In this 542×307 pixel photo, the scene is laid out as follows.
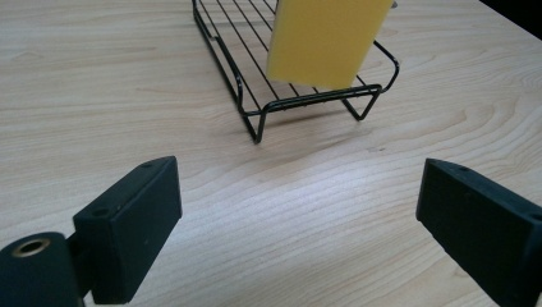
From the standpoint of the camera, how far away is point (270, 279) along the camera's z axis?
0.542 feet

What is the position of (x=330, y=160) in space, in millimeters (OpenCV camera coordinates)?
(49, 6, 229)

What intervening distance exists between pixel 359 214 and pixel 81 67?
0.856ft

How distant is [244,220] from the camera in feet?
0.604

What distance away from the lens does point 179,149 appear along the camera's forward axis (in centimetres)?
20.7

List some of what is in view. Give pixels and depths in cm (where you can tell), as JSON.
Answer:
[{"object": "yellow sponge", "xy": [326, 40], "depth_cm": 19.2}, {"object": "wire rack", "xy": [256, 96]}]

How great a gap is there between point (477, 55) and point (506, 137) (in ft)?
0.561

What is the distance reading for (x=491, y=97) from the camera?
1.106 feet

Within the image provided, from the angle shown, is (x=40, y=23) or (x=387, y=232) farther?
(x=40, y=23)

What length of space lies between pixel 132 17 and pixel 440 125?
0.345m

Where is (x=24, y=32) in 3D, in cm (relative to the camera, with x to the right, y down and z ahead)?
(-22.4, -11.0, 25.1)

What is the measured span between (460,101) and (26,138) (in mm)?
412

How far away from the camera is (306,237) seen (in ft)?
0.608

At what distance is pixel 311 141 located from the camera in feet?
0.780

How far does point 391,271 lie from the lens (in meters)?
0.181

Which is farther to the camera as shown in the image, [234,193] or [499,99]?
[499,99]

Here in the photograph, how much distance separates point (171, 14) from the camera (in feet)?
1.030

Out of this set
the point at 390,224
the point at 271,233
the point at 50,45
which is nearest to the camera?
the point at 271,233
